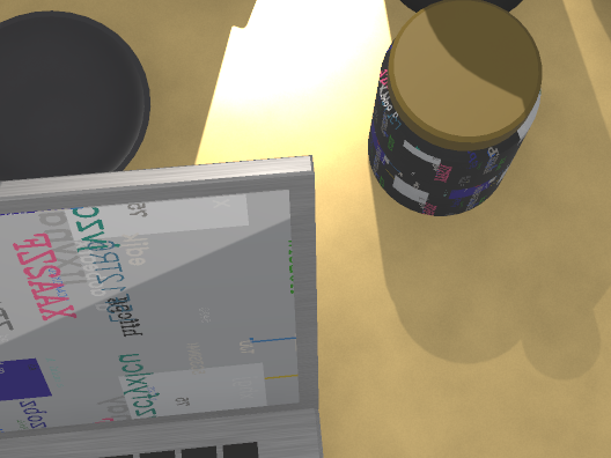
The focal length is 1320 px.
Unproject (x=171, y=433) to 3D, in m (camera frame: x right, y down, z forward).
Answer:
(-0.062, 0.094, 0.612)

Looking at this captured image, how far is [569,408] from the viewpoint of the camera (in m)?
0.629

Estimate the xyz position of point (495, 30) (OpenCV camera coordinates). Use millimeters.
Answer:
(81, -84, 557)

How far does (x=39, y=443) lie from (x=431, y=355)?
187 millimetres

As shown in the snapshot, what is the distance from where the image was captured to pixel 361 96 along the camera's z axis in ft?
2.194

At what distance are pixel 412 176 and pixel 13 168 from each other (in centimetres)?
19.7

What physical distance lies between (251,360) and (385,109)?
0.400 feet

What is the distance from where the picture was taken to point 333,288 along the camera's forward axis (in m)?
0.643

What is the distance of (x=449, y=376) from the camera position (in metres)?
0.633

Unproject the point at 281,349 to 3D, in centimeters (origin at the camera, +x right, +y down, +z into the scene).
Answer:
(-1.0, 5.1, 55.9)

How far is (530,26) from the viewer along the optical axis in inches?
26.77

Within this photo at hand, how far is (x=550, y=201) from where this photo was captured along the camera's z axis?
656 mm

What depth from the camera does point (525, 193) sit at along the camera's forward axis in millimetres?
657

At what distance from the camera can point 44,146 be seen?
65.6cm

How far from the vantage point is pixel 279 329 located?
543mm
